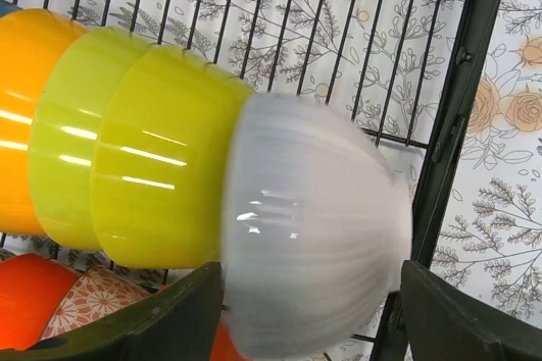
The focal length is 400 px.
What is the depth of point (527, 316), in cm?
27.4
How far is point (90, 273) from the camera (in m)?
0.20
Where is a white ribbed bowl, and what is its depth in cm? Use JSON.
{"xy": [317, 225], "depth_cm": 11.3}
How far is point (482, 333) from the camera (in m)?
0.08
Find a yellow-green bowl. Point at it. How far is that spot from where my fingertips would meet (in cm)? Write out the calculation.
Where the fingertips would meet: pixel (311, 271), depth ~ 14.9 cm
Yellow-green bowl: pixel (82, 85), depth ~ 15.3 cm
Forward = object depth - fingertip depth = 15.3 - 14.9 = 0.4 cm
Right of the fingertips ~ -8.8 cm
Down from the fingertips ~ -7.1 cm
Distance = sqrt(forward**2 + right**2 + down**2) = sqrt(0.4**2 + (-8.8)**2 + (-7.1)**2) = 11.3 cm
